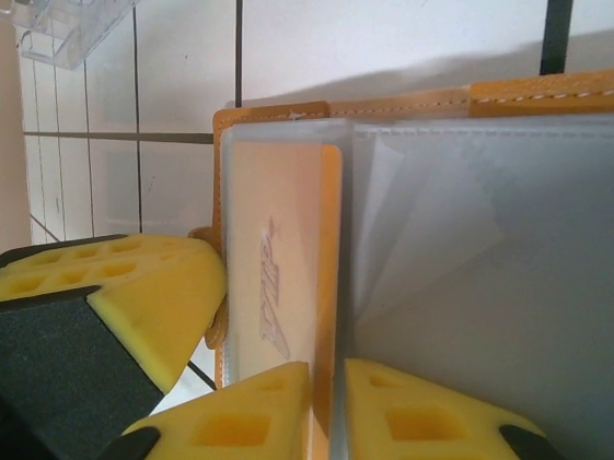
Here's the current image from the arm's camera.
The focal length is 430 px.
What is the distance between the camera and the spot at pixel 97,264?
Close to 5.0 inches.

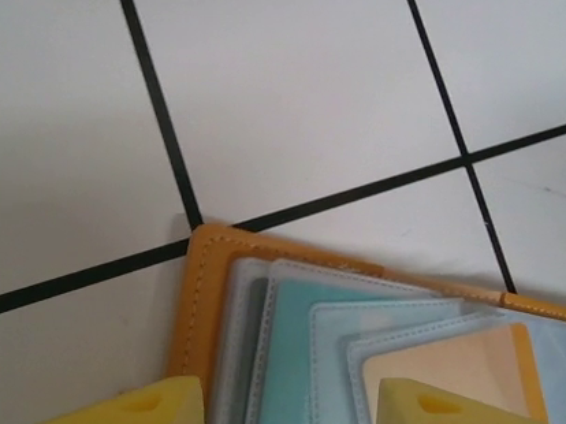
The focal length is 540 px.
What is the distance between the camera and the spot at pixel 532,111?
Close to 8.1 inches.

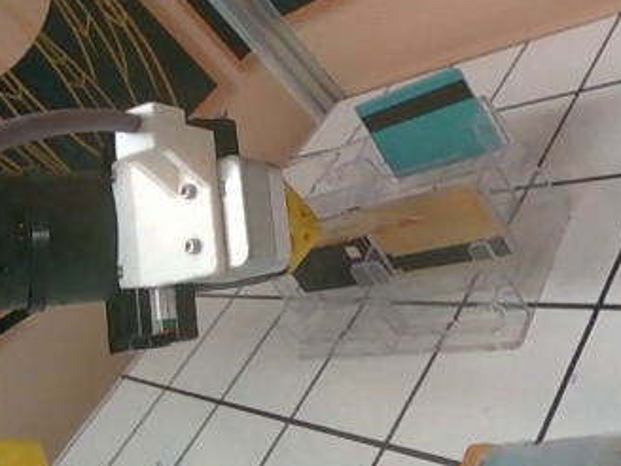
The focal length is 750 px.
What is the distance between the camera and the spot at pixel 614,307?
Close to 14.5 inches.

